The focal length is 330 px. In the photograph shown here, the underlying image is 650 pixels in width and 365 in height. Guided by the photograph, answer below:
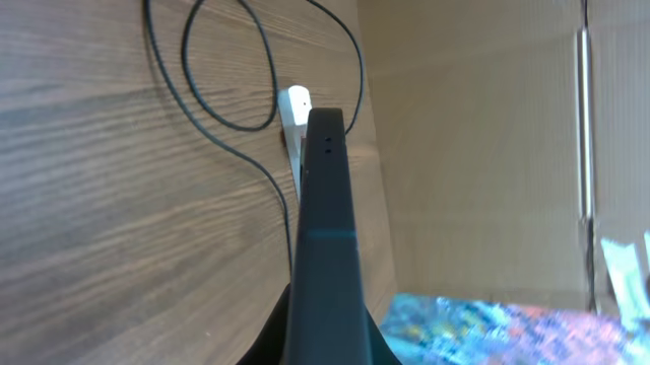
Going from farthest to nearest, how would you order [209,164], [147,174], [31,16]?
[209,164]
[147,174]
[31,16]

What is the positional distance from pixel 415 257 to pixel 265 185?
22.51 inches

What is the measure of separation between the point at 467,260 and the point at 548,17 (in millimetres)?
557

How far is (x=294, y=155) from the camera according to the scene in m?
0.50

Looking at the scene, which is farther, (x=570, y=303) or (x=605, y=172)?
(x=570, y=303)

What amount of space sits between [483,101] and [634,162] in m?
0.30

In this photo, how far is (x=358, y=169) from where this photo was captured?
29.07 inches

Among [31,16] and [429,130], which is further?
[429,130]

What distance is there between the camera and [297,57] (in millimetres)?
544

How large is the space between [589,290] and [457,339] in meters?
0.34

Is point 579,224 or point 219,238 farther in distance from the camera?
point 579,224

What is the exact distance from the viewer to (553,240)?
2.383ft

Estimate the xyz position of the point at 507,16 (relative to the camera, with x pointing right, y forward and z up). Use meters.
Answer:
(0.379, 0.682, 0.348)

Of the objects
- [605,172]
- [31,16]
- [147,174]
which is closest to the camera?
[31,16]

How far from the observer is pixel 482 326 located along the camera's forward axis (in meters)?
0.85

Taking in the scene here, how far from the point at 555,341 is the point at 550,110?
54.8 cm

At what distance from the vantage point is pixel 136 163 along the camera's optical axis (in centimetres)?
29.7

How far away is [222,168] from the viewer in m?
0.39

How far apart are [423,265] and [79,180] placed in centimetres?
79.9

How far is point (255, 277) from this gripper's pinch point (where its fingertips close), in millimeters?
351

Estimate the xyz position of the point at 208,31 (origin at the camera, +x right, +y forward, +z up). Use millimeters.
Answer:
(-136, 380, 176)

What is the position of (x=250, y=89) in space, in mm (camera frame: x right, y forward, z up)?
(-100, 438, 124)

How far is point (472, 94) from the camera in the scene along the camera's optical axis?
74.0 centimetres

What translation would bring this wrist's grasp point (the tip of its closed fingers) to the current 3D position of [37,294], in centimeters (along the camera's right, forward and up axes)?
(-20.1, 13.3, -4.4)

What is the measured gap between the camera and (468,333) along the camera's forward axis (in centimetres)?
87.3

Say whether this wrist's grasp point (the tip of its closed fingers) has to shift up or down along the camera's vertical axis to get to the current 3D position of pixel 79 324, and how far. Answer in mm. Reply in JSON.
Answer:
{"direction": "down", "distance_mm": 75}

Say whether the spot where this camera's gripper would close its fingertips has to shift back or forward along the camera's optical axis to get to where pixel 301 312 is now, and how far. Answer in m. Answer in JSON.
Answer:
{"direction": "back", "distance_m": 0.028}
